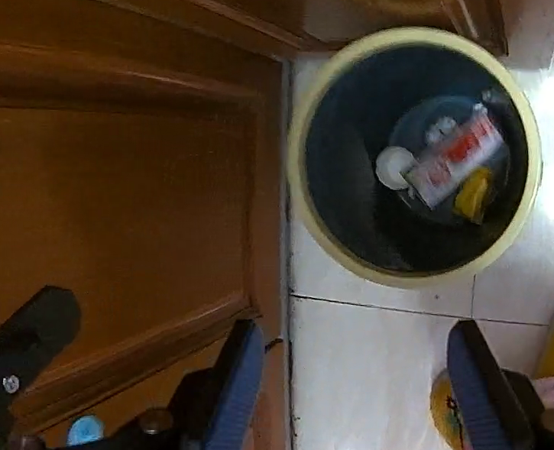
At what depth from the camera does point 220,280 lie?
56.6cm

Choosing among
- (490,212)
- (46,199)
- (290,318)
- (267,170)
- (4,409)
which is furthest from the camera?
(290,318)

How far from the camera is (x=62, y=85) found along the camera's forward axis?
1.107 feet

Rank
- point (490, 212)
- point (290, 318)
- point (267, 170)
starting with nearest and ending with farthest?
1. point (490, 212)
2. point (267, 170)
3. point (290, 318)

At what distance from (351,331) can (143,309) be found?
0.373m

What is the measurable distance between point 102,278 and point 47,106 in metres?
0.156

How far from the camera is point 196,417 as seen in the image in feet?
0.288

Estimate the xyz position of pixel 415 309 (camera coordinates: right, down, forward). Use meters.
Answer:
(0.200, 0.125, 0.656)

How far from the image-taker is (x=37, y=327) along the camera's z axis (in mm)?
131

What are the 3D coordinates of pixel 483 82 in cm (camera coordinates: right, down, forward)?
(20.9, -14.8, 43.2)

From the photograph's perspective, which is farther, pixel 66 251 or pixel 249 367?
pixel 66 251

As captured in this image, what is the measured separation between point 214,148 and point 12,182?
0.264 metres

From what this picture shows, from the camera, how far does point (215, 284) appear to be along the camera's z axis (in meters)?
0.556

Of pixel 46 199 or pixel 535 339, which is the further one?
pixel 535 339

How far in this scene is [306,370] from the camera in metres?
0.768

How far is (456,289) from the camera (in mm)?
626

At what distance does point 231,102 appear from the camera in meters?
0.552

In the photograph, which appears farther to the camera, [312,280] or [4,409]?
[312,280]

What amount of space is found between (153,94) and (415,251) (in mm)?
318

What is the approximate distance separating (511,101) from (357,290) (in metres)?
0.400

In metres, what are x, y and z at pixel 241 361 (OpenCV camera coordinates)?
(-0.009, 0.032, 0.107)

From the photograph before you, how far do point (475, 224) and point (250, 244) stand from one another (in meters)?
0.293

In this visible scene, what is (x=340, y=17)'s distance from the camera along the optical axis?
418mm
